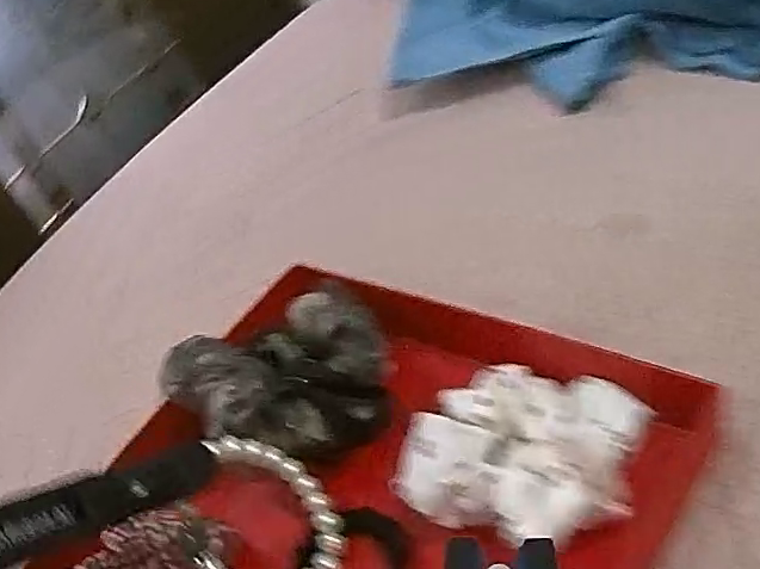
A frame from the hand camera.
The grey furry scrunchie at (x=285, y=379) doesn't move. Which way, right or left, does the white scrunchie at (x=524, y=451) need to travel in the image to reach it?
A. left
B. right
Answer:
A
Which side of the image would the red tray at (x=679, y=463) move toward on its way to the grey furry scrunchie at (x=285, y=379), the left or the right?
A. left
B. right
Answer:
A
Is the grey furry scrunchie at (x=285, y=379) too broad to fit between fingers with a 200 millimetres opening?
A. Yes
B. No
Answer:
B
